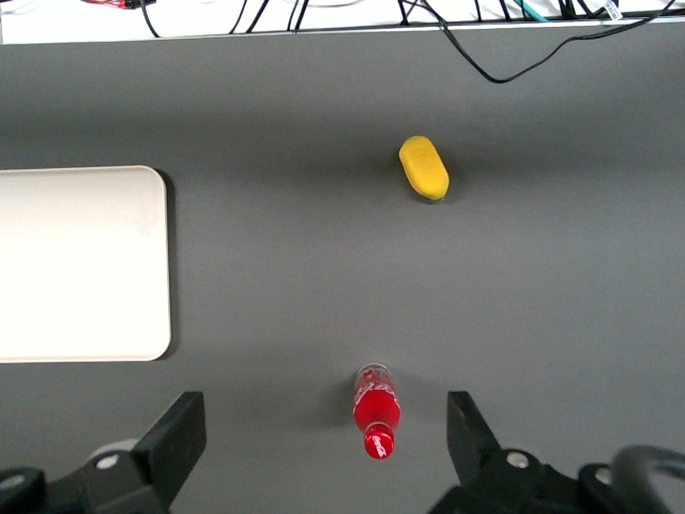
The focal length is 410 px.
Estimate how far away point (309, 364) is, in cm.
56.1
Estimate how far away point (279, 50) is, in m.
0.555
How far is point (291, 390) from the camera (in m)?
0.562
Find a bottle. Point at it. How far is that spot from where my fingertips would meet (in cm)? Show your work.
Where the fingertips would meet: at (321, 399), depth: about 15.5 cm
Bottle: at (377, 411), depth: about 41.3 cm
Forward = object depth - fingertip depth = 41.3 - 15.5 = 25.8 cm
Right of the fingertips: about 4.0 cm
Down from the fingertips: about 10.2 cm
Distance = sqrt(forward^2 + right^2 + down^2) = sqrt(25.8^2 + 4.0^2 + 10.2^2) = 28.0 cm
